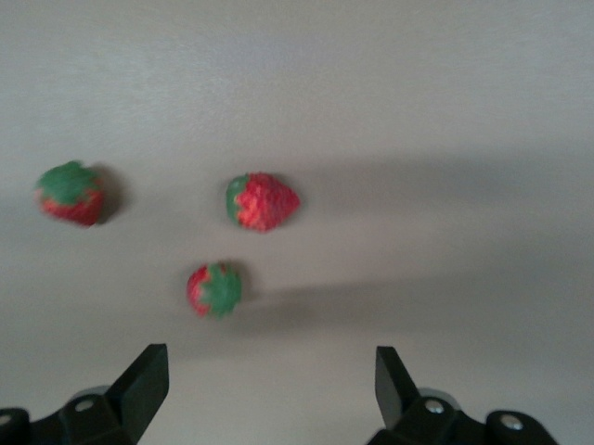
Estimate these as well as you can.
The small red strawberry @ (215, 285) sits 8 inches from the camera.
